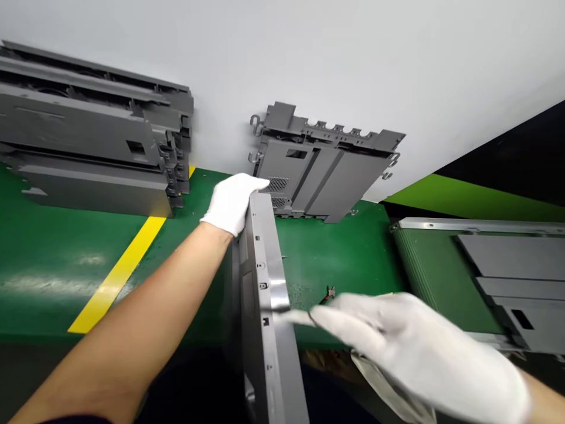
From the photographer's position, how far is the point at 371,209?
927 millimetres

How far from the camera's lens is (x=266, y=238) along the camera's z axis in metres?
0.240

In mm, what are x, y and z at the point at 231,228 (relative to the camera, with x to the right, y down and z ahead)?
(-77, 32, 276)

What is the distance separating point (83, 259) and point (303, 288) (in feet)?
2.093

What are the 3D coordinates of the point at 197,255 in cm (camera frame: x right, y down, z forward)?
(-11.1, 7.5, 23.7)

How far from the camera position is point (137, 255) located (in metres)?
0.505

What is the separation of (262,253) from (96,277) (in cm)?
53.2

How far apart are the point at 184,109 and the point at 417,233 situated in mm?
927

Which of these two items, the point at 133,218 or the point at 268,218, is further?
the point at 133,218

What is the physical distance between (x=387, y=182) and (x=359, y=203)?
17.5 cm

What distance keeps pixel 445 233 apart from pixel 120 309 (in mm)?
943

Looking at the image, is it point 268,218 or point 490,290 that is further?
point 490,290

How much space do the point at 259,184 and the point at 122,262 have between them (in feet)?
1.660

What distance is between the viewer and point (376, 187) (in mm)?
910

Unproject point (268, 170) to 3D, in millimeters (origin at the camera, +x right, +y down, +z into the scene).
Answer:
(-37, -146, 497)

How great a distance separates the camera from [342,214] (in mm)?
748

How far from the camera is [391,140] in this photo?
0.552m

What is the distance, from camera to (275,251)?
23.4 cm

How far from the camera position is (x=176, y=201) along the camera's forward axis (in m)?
0.608

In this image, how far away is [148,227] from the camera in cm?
56.3
